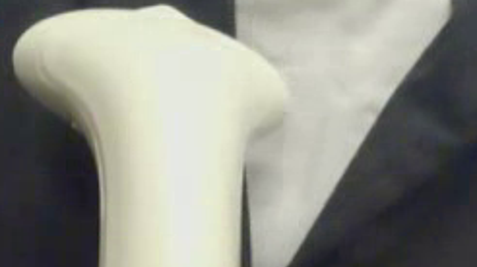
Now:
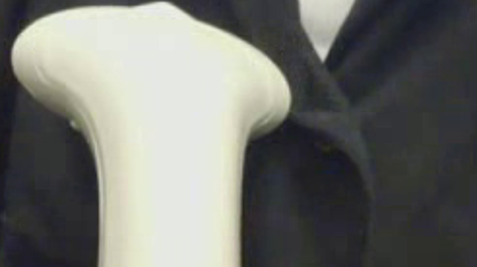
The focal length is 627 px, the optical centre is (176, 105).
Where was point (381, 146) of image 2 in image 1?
out of view
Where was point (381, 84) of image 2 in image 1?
out of view
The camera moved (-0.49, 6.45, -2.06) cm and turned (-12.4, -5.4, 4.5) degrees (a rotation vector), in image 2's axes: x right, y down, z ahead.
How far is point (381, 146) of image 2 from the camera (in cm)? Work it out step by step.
Match in image 1: out of view, so can't triangulate
Depth by eye ~ 25.7 cm
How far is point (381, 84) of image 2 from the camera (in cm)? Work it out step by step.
Match in image 1: out of view, so can't triangulate
Depth by eye ~ 26.4 cm
